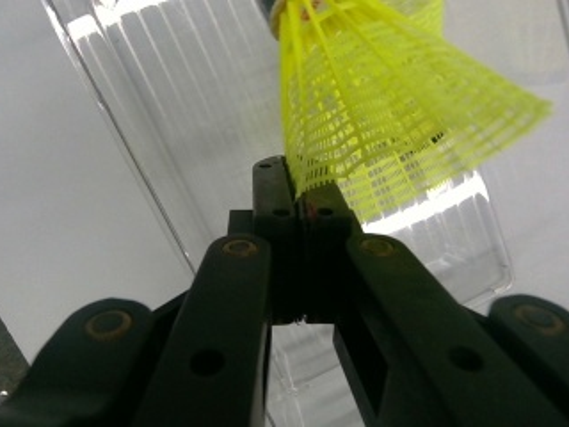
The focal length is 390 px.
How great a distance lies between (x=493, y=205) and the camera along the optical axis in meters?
0.228

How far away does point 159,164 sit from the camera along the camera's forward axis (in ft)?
0.627

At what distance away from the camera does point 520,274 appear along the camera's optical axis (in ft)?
0.787

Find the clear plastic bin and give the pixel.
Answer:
[157,116]

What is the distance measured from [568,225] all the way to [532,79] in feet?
0.298

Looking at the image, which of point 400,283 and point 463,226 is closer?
point 400,283

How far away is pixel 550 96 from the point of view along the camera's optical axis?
0.222m

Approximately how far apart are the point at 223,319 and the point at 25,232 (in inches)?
6.83

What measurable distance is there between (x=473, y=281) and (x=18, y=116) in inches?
10.26

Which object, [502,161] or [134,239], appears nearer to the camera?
[134,239]

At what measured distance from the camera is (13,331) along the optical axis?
0.195 m

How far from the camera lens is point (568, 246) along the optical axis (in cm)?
24.2

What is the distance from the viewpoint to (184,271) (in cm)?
20.3

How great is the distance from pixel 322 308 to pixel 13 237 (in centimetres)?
17.3

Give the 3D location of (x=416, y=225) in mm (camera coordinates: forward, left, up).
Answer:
(222, -75, -7)

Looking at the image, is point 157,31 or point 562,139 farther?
point 562,139

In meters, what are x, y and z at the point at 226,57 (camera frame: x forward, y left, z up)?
(0.188, 0.028, 0.076)

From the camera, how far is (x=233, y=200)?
20.1 centimetres
